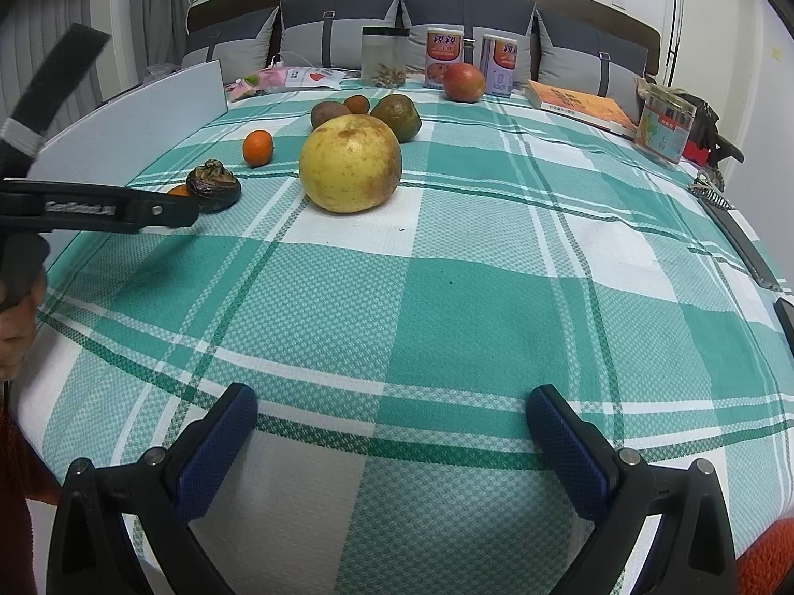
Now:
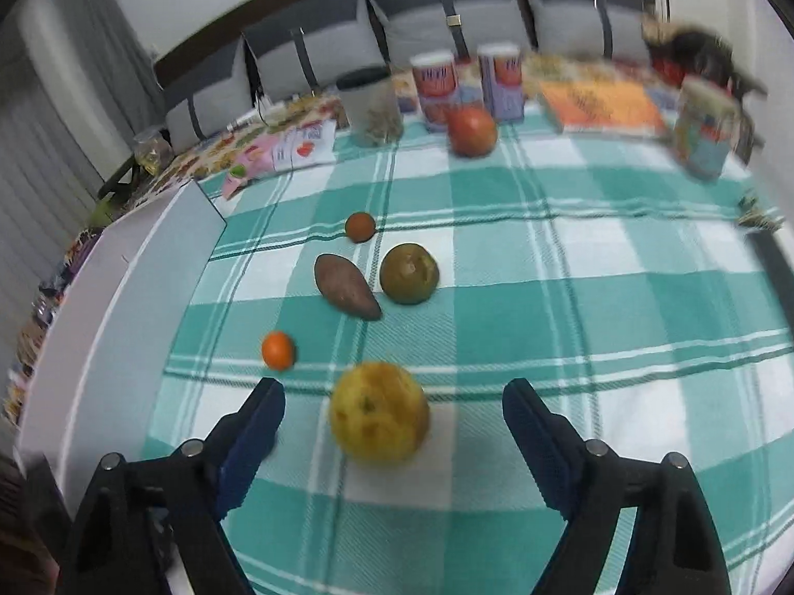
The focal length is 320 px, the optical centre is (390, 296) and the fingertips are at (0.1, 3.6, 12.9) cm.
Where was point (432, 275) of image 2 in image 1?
[415, 117]
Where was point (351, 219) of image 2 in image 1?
[351, 97]
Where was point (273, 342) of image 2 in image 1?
[257, 135]
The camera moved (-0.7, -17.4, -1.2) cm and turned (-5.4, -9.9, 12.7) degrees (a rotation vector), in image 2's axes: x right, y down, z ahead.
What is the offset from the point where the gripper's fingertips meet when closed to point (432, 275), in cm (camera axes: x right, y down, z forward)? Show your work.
Same point in image 1: (415, 117)
Lens distortion: too large to triangulate
Depth ≈ 24.6 cm
Right of the camera = (x − centre x) × depth / focal length = (432 − 390) × 24.6 / 320 = 3.2 cm
Down from the camera = (y − centre y) × depth / focal length = (275 − 296) × 24.6 / 320 = -1.6 cm
Offset = (right, down, depth) − fingertips = (3.2, -1.6, 24.6) − (0.1, 3.6, 12.9) = (3.1, -5.2, 11.7) cm
Between the fingers? no
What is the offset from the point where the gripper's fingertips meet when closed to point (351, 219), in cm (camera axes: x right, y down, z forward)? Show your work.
Same point in image 1: (351, 97)
Lens distortion: too large to triangulate
Depth ≈ 31.7 cm
Right of the camera ≈ -4.0 cm
Down from the camera ≈ -7.8 cm
Offset = (right, down, depth) − fingertips = (-4.0, -7.8, 31.7) − (0.1, 3.6, 12.9) = (-4.1, -11.4, 18.8) cm
Between the fingers? no
